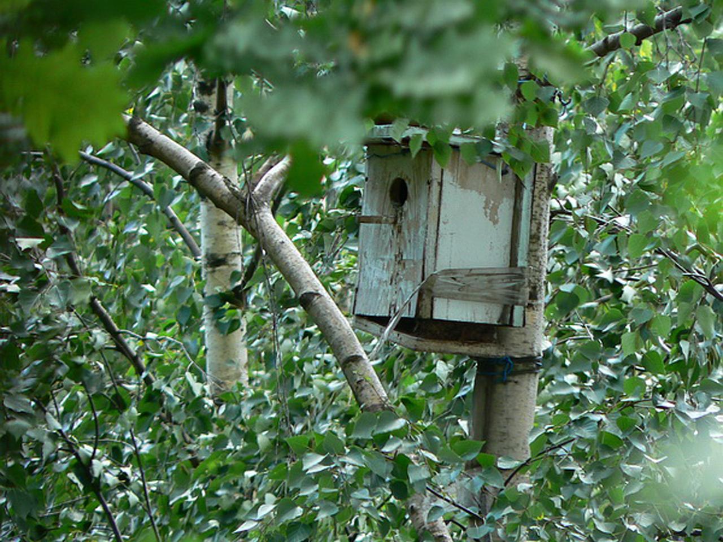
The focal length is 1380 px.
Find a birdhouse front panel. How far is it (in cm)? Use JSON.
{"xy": [392, 231], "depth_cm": 210.5}
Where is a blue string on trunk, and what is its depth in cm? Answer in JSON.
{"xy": [510, 366], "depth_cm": 204.2}
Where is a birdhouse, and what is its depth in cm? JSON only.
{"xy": [443, 249], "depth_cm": 205.5}
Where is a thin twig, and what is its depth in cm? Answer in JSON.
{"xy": [96, 301], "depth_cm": 224.9}
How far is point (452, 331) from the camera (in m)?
2.133
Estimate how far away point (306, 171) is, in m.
0.978
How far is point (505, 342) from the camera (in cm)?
205.0
